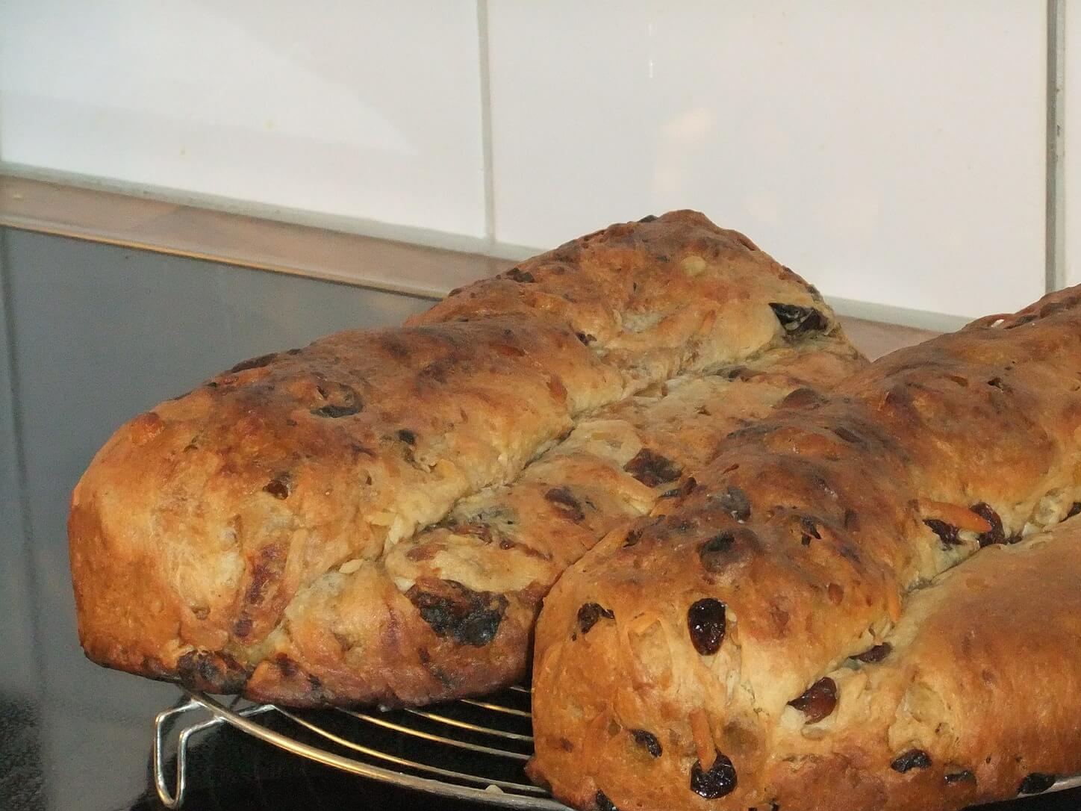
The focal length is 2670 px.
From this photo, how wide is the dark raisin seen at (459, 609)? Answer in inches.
0.5 inches
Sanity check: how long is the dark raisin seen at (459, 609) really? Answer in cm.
2.4 centimeters
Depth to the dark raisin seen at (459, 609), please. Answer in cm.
63.1 centimeters
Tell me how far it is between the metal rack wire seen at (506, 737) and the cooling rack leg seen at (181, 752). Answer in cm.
8.0 centimeters
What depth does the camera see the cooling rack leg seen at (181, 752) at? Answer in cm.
65.6 centimeters
